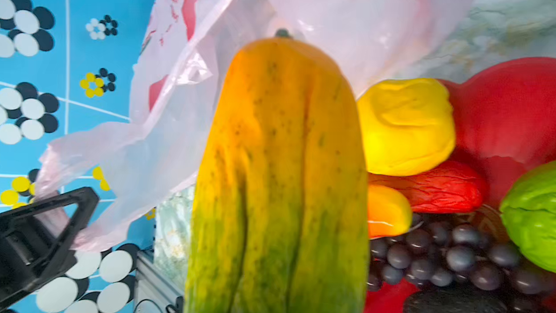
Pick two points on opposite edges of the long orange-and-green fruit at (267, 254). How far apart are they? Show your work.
Physical span ≈ 4.0 cm
Endpoints: (191, 248), (367, 264)
Apparent span = √((367 − 191)² + (264 − 248)²) = 177 px
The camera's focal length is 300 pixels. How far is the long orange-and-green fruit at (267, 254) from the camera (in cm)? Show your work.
Distance = focal length × physical span ÷ apparent span = 300 × 4.0 ÷ 177 = 6.8 cm
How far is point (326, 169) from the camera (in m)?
0.067
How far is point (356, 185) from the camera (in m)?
0.068
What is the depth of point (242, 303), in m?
0.062
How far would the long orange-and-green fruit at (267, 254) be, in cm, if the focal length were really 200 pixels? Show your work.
Distance = focal length × physical span ÷ apparent span = 200 × 4.0 ÷ 177 = 4.5 cm
